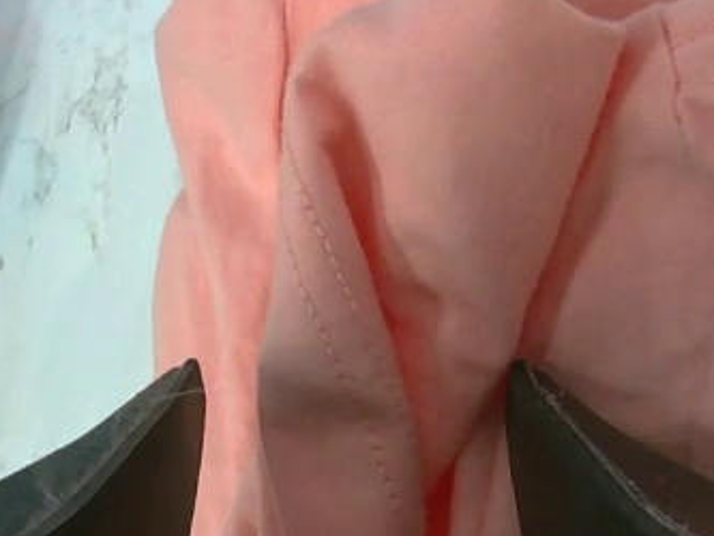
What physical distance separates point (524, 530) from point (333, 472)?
0.032m

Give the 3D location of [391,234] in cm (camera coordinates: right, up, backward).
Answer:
(0.6, 0.5, -13.5)

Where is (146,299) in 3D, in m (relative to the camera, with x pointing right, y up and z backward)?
(-0.063, -0.009, -0.254)

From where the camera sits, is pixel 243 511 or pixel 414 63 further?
pixel 243 511

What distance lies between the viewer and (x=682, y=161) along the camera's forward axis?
12.9cm

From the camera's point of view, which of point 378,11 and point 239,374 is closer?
point 378,11

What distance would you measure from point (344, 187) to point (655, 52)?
5.3 centimetres

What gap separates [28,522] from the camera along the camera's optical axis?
8.3 centimetres

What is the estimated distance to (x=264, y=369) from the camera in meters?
0.135

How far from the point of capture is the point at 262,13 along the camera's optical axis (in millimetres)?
176

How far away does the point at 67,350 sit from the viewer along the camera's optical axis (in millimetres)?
282

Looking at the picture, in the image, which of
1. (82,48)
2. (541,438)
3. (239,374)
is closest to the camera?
(541,438)

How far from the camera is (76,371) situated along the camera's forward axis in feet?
0.906

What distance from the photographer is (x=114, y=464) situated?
0.099 meters

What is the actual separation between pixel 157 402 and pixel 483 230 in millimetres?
56

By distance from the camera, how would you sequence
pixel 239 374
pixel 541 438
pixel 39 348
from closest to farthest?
pixel 541 438
pixel 239 374
pixel 39 348

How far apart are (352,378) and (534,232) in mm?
37

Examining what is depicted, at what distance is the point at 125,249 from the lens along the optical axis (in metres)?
0.269

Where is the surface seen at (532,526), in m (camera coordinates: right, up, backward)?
(0.027, -0.039, -0.127)

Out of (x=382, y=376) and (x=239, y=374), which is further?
(x=239, y=374)

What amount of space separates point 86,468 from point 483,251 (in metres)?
0.066

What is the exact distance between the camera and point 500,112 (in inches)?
5.02

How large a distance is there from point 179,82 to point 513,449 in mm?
119
